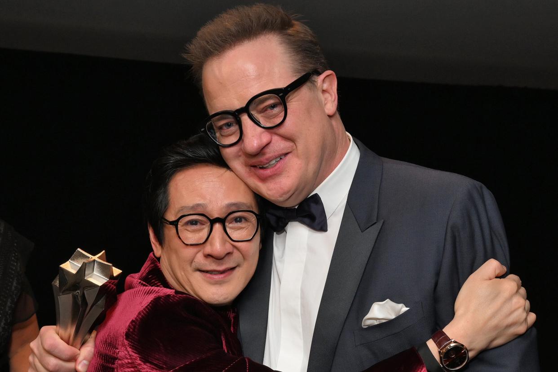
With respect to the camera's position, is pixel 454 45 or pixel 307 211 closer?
pixel 307 211

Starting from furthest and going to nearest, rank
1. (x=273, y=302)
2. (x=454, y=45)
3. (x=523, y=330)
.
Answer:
(x=454, y=45)
(x=273, y=302)
(x=523, y=330)

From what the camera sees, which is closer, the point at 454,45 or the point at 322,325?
the point at 322,325

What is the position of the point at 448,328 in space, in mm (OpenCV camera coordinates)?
(490, 412, 1987)

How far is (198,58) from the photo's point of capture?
2.26m

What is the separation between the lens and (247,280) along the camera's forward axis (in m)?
2.35

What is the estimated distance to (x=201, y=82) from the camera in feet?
7.80

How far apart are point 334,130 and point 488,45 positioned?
1944mm

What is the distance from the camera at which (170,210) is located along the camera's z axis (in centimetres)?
236

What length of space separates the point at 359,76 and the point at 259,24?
2052mm

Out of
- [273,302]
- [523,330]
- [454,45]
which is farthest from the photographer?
[454,45]

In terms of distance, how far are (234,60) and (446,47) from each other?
2083 mm

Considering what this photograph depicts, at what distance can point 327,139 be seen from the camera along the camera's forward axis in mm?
2252

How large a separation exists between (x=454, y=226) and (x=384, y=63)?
2.14m

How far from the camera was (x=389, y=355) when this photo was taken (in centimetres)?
209

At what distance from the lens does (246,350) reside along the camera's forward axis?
2.32 metres

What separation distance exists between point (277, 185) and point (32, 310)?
129 cm

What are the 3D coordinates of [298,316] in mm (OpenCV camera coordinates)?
(63, 430, 2260)

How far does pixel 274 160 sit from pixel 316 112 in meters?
0.21

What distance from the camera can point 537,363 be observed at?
6.77 ft

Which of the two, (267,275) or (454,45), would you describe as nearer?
(267,275)

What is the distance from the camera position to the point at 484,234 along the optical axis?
6.83ft

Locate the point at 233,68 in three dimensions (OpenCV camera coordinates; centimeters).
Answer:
(-14, -37, 216)
